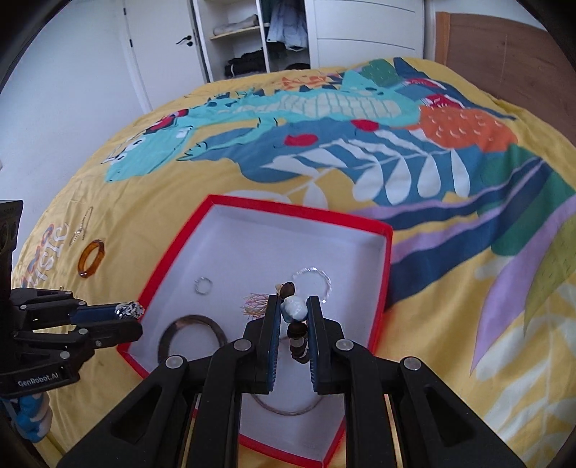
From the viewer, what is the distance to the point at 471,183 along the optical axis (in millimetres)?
240

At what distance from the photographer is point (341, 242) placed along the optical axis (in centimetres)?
22.3

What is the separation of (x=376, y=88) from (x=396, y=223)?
0.657m

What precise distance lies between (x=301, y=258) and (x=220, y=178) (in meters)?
0.195

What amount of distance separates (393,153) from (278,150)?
19.3 centimetres

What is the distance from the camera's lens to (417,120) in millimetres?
381

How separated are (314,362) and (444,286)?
0.159 m

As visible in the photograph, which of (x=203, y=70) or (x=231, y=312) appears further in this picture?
(x=203, y=70)

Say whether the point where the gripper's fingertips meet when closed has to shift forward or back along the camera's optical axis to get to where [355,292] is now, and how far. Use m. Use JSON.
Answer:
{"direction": "forward", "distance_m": 0.063}

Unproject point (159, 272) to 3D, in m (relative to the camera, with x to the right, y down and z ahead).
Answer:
(-0.136, 0.027, 0.197)

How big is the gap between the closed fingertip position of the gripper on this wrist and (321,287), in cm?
7.6

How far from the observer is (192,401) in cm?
5.6

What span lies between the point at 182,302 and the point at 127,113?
2501 mm

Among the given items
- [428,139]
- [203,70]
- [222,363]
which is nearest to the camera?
[222,363]

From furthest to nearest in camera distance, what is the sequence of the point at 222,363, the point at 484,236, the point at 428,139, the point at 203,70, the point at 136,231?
the point at 203,70 → the point at 428,139 → the point at 136,231 → the point at 484,236 → the point at 222,363

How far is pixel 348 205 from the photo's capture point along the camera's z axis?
0.801 feet

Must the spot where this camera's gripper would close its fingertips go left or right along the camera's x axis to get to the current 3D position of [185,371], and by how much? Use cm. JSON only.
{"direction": "left", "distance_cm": 3.9}

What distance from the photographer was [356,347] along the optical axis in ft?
0.256

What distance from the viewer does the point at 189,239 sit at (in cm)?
23.0

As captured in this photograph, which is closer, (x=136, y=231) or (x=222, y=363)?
(x=222, y=363)

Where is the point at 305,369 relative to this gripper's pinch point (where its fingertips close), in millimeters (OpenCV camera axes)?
(9, 64, 32)

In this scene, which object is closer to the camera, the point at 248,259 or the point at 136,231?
the point at 248,259

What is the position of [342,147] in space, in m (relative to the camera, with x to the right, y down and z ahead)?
(0.077, -0.154, 0.319)

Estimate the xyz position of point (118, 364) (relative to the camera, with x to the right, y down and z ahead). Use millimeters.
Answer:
(-194, 133, 163)

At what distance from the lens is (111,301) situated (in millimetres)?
213

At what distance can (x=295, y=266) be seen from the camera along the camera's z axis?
8.59 inches

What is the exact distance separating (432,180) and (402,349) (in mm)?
236
